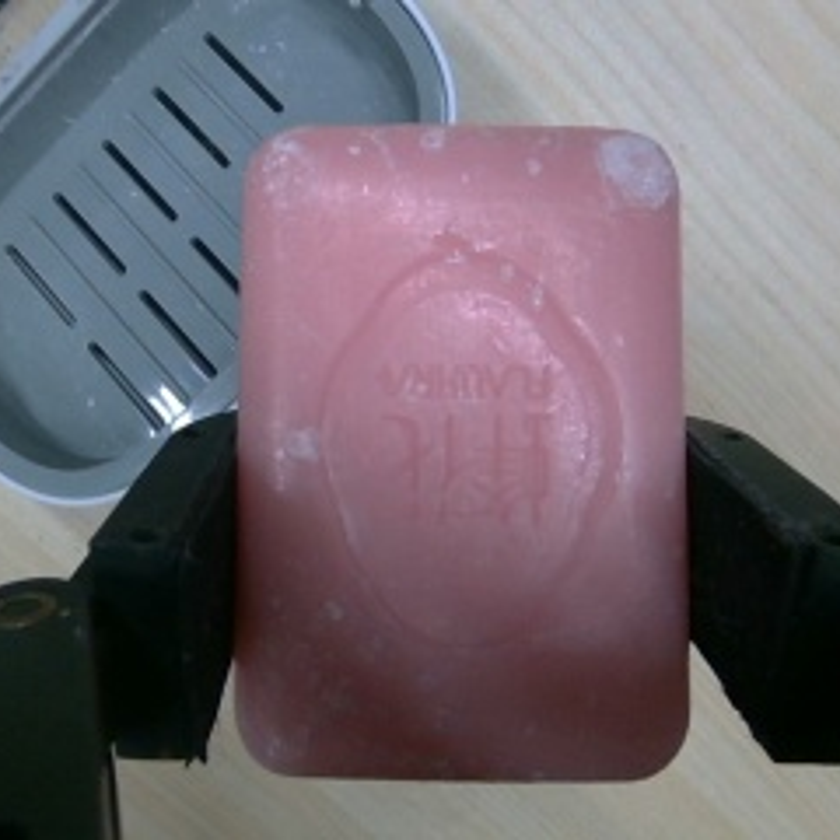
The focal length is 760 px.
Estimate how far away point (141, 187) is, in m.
0.169
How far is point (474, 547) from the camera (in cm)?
8.3
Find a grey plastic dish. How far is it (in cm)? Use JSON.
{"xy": [57, 267], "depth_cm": 17.1}
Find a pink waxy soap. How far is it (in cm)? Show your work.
Pixel: (463, 642)
Opposite edges: (460, 778), (469, 127)
Size in pixels = sqrt((469 - 460)**2 + (778 - 127)**2) = 651 px
Actual size ~ 7.2 cm
Depth = focal length * actual size / size in pixels = 760 * 7.2 / 651 = 8.4 cm
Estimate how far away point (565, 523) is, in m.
0.083
